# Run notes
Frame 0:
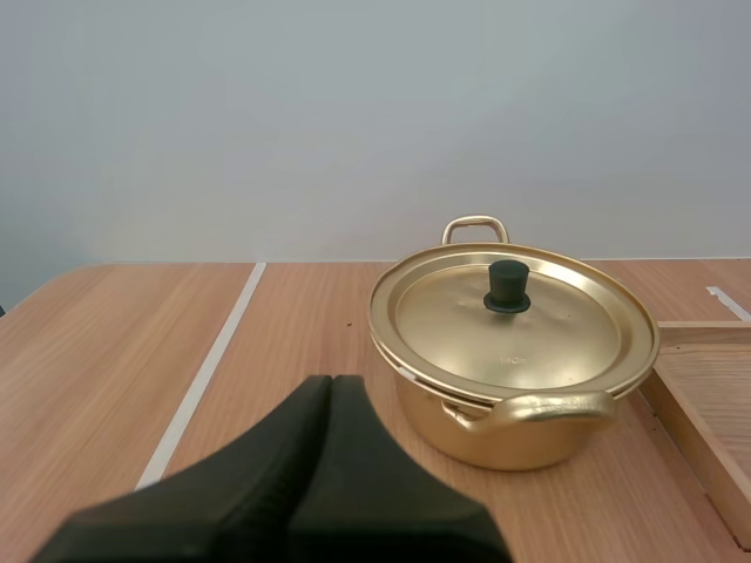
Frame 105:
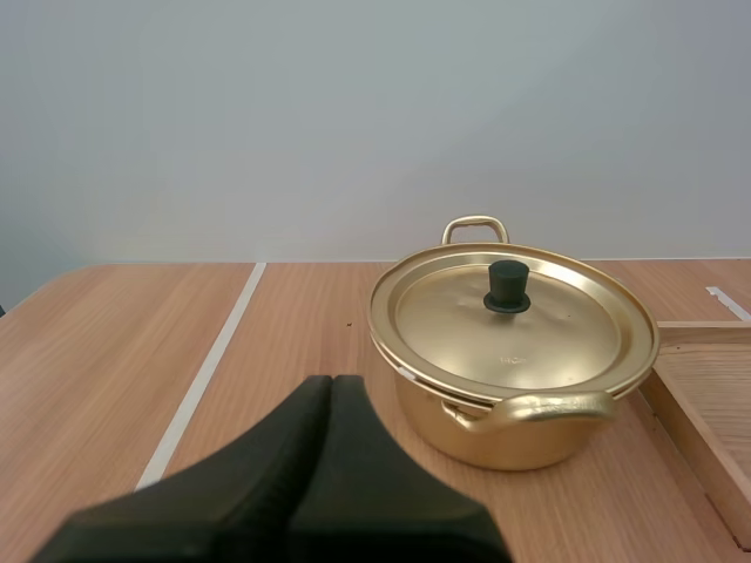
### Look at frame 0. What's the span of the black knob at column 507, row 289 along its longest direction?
32 mm.

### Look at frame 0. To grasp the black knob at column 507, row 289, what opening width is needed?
21 mm.

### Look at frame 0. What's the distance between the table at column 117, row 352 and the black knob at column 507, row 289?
308 mm.

